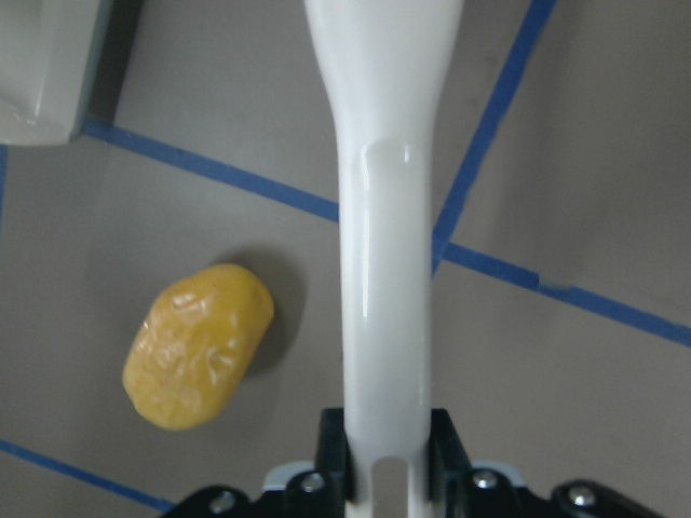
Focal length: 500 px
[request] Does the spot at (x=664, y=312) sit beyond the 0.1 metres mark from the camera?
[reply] Yes.
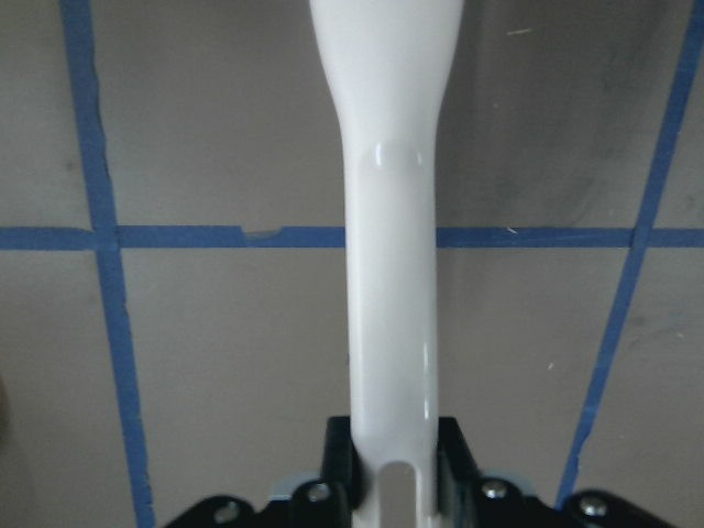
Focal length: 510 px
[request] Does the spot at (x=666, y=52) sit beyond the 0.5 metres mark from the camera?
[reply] No.
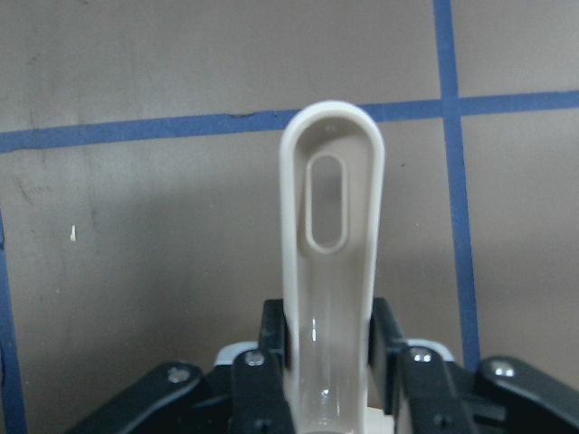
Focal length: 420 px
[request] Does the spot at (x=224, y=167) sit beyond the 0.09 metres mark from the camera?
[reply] Yes.
